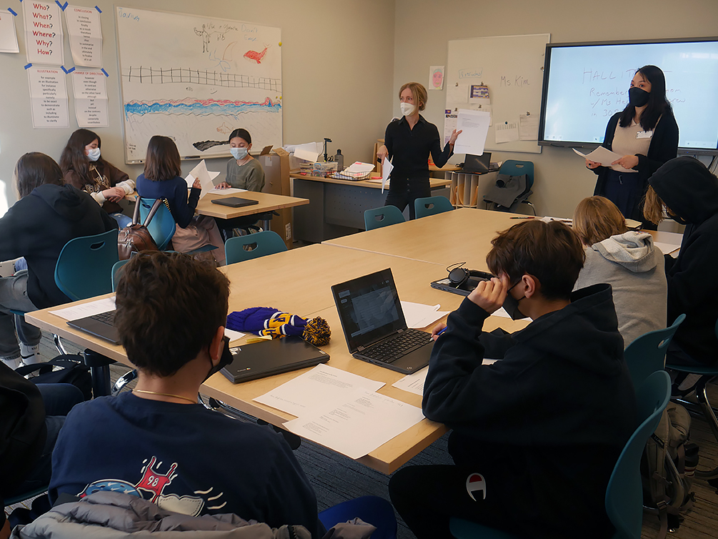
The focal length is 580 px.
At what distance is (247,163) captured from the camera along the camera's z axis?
5278 millimetres

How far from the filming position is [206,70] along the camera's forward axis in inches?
222

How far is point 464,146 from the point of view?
4.74m

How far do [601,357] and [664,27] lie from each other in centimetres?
595

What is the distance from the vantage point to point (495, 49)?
6.90 meters

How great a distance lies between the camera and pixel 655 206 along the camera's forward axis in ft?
9.46

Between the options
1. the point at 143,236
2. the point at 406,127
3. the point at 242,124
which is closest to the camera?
the point at 143,236

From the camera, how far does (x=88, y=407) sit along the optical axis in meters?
0.95

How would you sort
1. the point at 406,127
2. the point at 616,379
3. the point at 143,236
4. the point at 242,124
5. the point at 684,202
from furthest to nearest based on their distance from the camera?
1. the point at 242,124
2. the point at 406,127
3. the point at 143,236
4. the point at 684,202
5. the point at 616,379

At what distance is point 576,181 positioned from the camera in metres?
6.66

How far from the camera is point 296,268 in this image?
2614 mm

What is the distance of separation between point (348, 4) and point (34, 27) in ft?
12.6

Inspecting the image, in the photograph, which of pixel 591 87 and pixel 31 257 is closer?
pixel 31 257

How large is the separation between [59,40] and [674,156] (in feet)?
15.5

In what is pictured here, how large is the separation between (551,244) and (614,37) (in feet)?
19.1

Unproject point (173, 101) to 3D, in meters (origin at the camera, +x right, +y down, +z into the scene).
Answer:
(-1.75, -1.59, 5.42)

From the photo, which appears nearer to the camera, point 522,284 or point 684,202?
point 522,284

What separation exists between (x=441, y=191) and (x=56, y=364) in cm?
509

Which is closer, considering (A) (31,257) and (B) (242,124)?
(A) (31,257)

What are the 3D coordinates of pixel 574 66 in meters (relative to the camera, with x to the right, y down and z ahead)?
(2.37, -2.23, 6.34)

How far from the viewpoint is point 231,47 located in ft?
19.1

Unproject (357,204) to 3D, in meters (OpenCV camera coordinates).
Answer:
(-0.01, -0.67, 5.91)

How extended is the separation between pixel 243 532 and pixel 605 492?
2.90 ft
